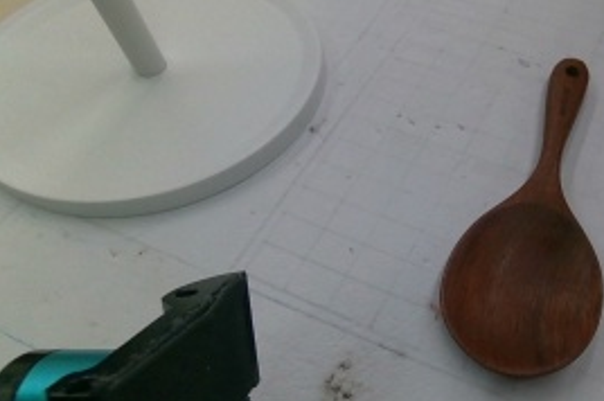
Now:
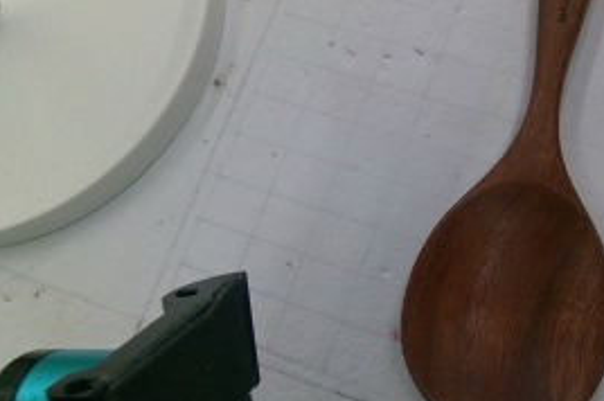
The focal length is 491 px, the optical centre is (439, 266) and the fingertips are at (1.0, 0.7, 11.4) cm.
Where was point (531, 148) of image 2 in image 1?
[541, 183]
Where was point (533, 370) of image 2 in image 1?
[539, 332]
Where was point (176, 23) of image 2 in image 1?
[292, 89]
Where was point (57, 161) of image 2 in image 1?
[183, 161]
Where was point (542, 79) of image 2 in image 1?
[548, 145]
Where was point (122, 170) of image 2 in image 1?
[232, 172]
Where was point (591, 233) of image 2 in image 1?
[584, 240]
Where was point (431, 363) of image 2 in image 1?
[461, 322]
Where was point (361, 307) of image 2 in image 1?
[405, 284]
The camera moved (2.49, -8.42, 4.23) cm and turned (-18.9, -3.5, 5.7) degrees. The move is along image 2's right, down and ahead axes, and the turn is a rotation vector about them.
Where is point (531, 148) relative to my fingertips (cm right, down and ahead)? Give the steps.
Match in image 1: (541, 183)
Lens distortion: small
Without the rotation = (541, 183) rotated by (18.9, 3.5, -5.7) degrees = (569, -17)
Shift in y = -17 - 148 = -165 px
Pixels from centre = -17 - 266 = -283 px
Depth = (focal length × move down - pixels from centre × move ahead) / shift = (491 × (-8.42) - (-283) × 4.23) / (-165) = (-4134.22 - (-1197.09)) / (-165) = -2937.13 / (-165) = 17.8 cm
Right of the camera = (x - centre x) × depth / focal length = (531 - 439) × 17.8 / 491 = 3.3 cm
Down from the camera = (y - centre y) × depth / focal length = (148 - 266) × 17.8 / 491 = -4.3 cm
Offset = (right, down, depth) - fingertips = (3.3, -4.3, 17.8) - (1.0, 0.7, 11.4) = (2.3, -5.0, 6.4) cm
Is that point where the fingertips would close? no
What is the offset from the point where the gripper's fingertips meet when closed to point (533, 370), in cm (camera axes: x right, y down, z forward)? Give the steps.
Match in image 1: (539, 332)
Lens distortion: small
Without the rotation = (539, 332) rotated by (18.9, 3.5, -5.7) degrees = (571, 156)
Shift in y = 156 - 370 = -214 px
Pixels from centre = 156 - 266 = -110 px
Depth = (focal length × move down - pixels from centre × move ahead) / shift = (491 × (-8.42) - (-110) × 4.23) / (-214) = (-4134.22 - (-465.3)) / (-214) = -3668.92 / (-214) = 17.1 cm
Right of the camera = (x - centre x) × depth / focal length = (533 - 439) × 17.1 / 491 = 3.3 cm
Down from the camera = (y - centre y) × depth / focal length = (370 - 266) × 17.1 / 491 = 3.6 cm
Offset = (right, down, depth) - fingertips = (3.3, 3.6, 17.1) - (1.0, 0.7, 11.4) = (2.3, 2.9, 5.7) cm
Is that point where the fingertips would close? no
